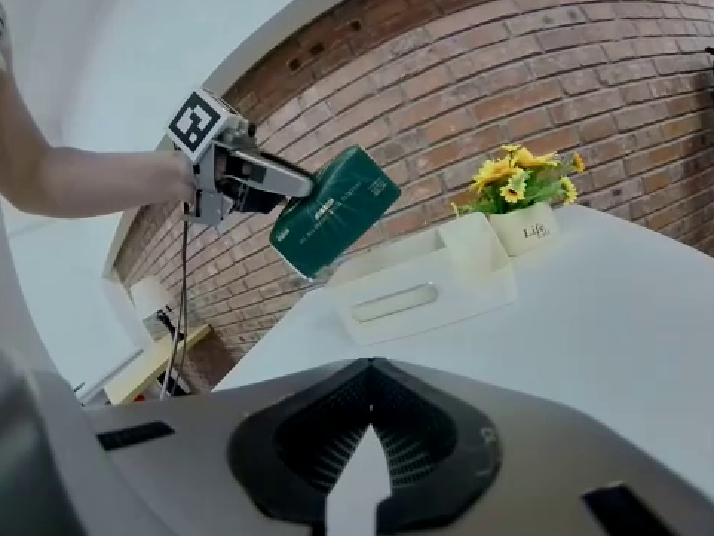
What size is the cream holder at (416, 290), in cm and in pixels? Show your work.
True size ≈ 24.1 cm
Edges: (337, 313), (505, 252)
Size in pixels = √((505 − 337)² + (313 − 252)²) = 179 px
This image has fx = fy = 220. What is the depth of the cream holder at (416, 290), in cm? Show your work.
Depth = focal length × true size / size in pixels = 220 × 24.1 / 179 = 29.6 cm
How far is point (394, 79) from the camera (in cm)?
45.2
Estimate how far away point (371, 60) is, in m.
0.445
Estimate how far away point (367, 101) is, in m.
0.487
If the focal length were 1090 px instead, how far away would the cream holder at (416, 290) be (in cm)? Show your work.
Depth = focal length × true size / size in pixels = 1090 × 24.1 / 179 = 146.8 cm
